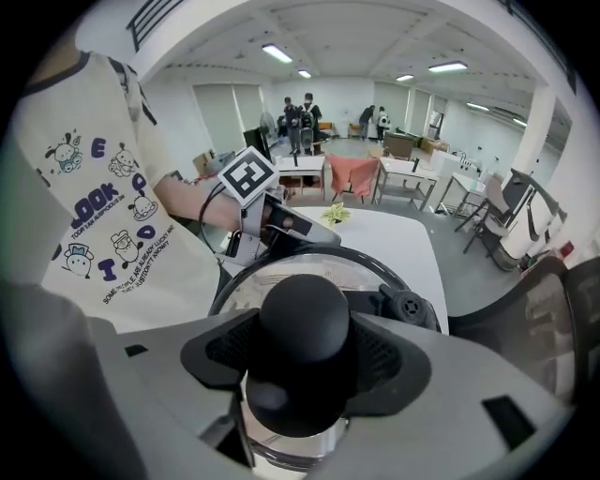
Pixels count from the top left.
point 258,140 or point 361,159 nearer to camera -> point 361,159
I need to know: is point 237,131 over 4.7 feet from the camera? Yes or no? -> yes
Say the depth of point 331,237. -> 0.7 feet
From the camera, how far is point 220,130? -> 9.8 feet
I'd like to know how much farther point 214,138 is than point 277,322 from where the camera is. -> 9.3 feet
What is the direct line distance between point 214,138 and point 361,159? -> 12.5 feet
